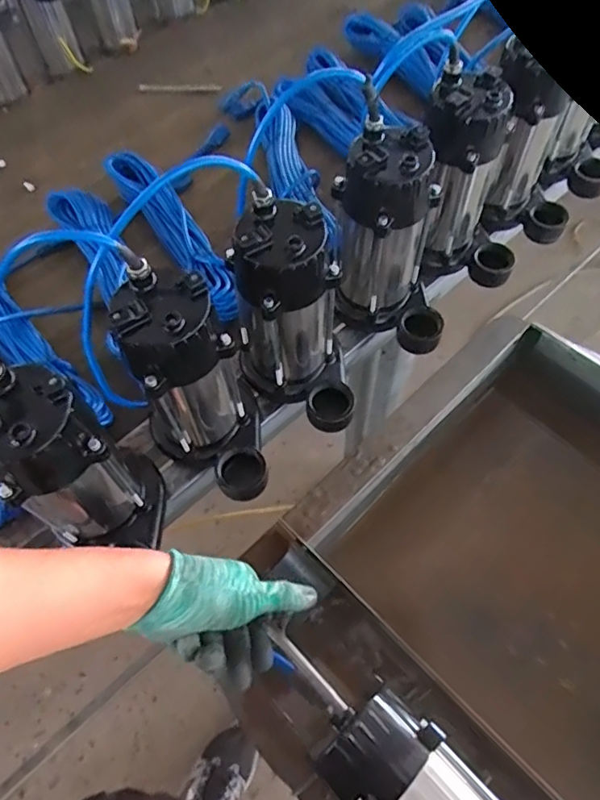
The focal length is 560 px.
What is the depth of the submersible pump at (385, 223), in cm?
64.3
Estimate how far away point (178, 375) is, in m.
0.493
